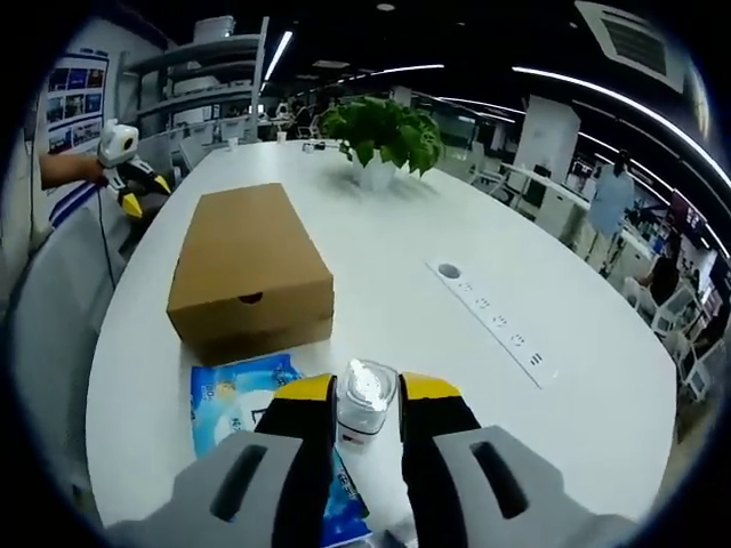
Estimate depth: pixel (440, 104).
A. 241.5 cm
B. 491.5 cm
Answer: B
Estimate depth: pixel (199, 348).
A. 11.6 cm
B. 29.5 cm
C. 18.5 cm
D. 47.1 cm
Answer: C
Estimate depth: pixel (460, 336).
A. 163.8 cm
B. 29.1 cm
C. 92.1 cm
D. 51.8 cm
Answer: B
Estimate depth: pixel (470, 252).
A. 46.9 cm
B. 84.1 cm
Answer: A
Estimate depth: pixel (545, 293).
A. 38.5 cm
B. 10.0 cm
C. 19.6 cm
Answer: A
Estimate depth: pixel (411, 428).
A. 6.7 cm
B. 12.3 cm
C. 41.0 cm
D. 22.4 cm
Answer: A
